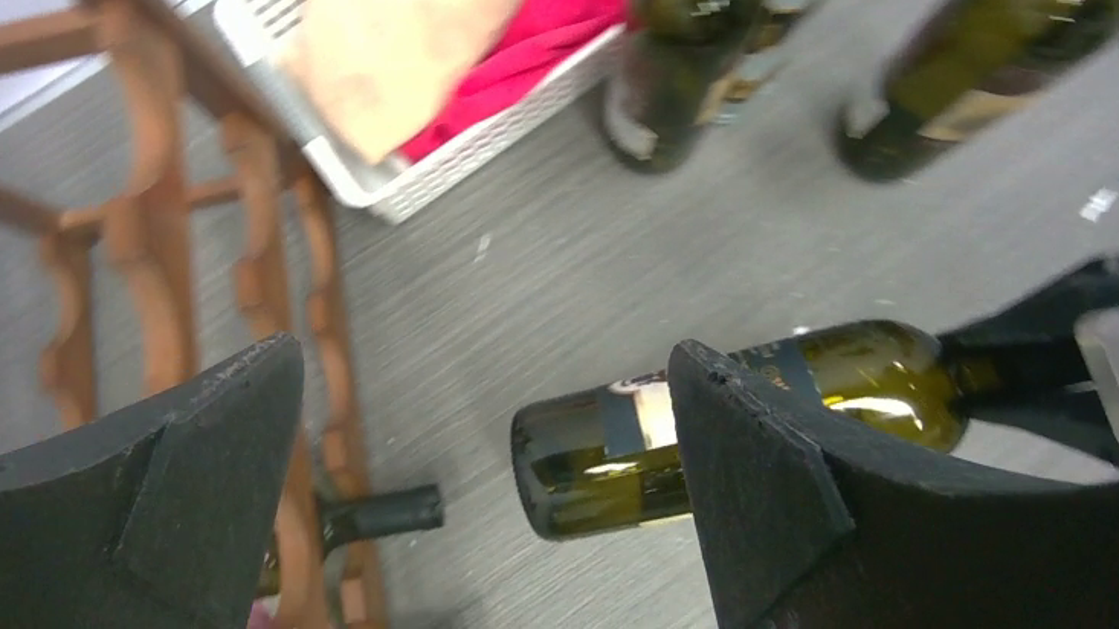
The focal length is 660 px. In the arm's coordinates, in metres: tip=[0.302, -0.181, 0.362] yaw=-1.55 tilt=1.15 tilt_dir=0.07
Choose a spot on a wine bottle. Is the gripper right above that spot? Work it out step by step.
Wine bottle: pixel (596, 446)
Going straight down, the gripper lands at: (528, 405)
Error right in the image ≈ 0.033 m
Error up in the image ≈ -0.021 m
Image right, in the arm's axes = (cos(yaw), sin(yaw)) = (cos(-1.55), sin(-1.55)) = (0.021, -1.000)
Image up, in the arm's axes = (-sin(yaw), cos(yaw)) = (1.000, 0.021)
Move = error right * image right + error up * image up = 0.033 * (0.021, -1.000) + (-0.021) * (1.000, 0.021) = (-0.020, -0.033) m
Goal = tip + move = (0.302, -0.181) + (-0.020, -0.033) = (0.282, -0.214) m
Distance to move = sqrt((-0.020)^2 + (-0.033)^2) = 0.039 m
Lined up (within 0.02 m)? 0.039 >= 0.02, so no
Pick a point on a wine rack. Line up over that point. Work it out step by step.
Wine rack: pixel (124, 25)
Going straight down, the gripper lands at: (528, 405)
Error right in the image ≈ -0.165 m
Error up in the image ≈ 0.152 m
Image right, in the arm's axes = (cos(yaw), sin(yaw)) = (cos(-1.55), sin(-1.55)) = (0.021, -1.000)
Image up, in the arm's axes = (-sin(yaw), cos(yaw)) = (1.000, 0.021)
Move = error right * image right + error up * image up = -0.165 * (0.021, -1.000) + 0.152 * (1.000, 0.021) = (0.149, 0.168) m
Goal = tip + move = (0.302, -0.181) + (0.149, 0.168) = (0.451, -0.013) m
Distance to move = sqrt(0.149^2 + 0.168^2) = 0.225 m
Already lined up (within 0.02 m)? 0.225 >= 0.02, so no
